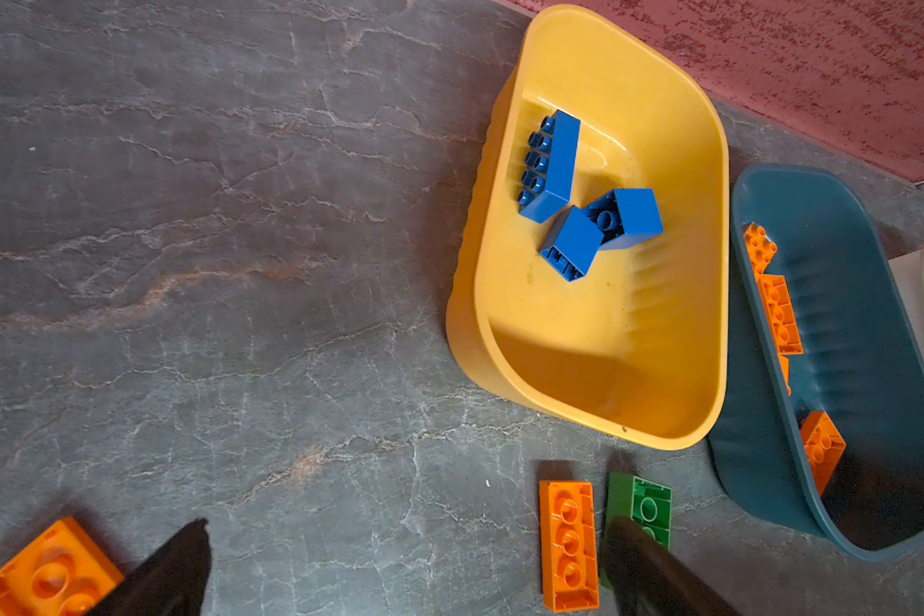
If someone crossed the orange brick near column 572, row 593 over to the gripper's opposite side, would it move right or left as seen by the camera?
Left
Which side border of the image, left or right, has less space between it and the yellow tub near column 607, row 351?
Right
